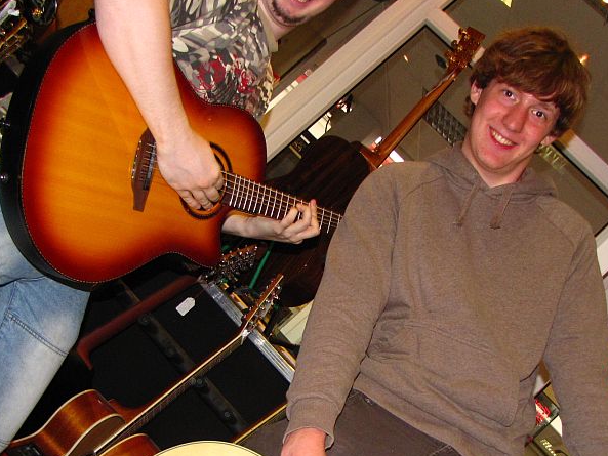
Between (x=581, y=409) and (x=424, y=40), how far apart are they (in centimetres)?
274

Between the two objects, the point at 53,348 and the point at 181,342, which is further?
the point at 181,342

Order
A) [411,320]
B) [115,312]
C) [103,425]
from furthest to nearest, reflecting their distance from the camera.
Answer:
[115,312], [103,425], [411,320]

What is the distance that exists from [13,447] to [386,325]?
1.43 m

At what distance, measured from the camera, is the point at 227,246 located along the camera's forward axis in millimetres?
3327

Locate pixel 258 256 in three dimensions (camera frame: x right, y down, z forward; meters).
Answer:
(-0.22, 0.15, 3.34)

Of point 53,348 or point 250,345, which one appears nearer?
point 53,348

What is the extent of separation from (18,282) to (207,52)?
0.89 metres

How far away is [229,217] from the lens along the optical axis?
2.57 meters

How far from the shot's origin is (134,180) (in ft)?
6.80

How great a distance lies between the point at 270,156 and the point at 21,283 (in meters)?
1.97

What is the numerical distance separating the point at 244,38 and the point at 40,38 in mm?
1953

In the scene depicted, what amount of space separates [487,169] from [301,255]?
1346 millimetres

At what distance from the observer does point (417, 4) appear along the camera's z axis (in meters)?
4.04

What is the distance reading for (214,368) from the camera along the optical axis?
128 inches

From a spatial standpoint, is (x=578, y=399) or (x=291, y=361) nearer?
(x=578, y=399)

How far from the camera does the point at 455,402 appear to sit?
174 centimetres

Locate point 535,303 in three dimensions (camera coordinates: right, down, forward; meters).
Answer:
(0.69, 0.23, 1.95)

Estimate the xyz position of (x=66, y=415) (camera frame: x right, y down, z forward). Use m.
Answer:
(-0.90, 0.71, 2.54)

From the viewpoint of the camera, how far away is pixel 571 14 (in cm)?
447

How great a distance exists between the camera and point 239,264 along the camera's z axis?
3.21 m

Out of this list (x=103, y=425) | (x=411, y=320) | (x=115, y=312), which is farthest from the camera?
(x=115, y=312)

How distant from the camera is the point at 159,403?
9.19ft
